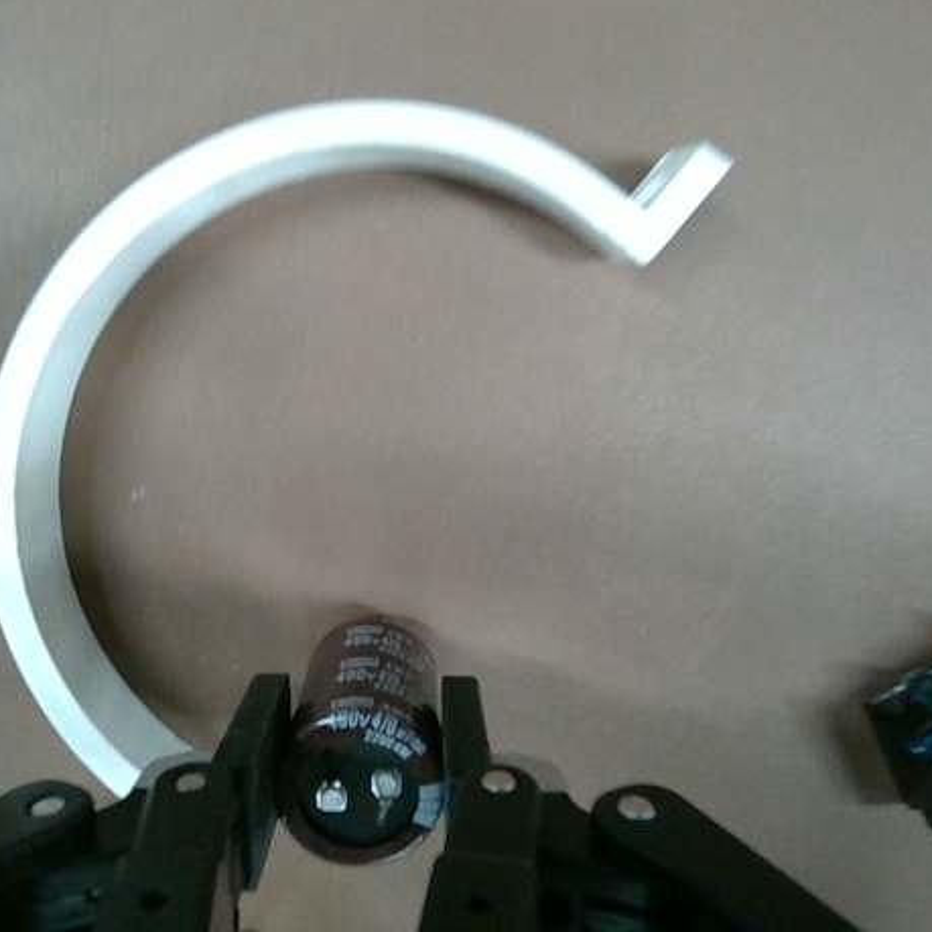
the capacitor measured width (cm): 2.6
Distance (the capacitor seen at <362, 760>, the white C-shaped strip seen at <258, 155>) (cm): 11.1
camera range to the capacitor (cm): 13.6
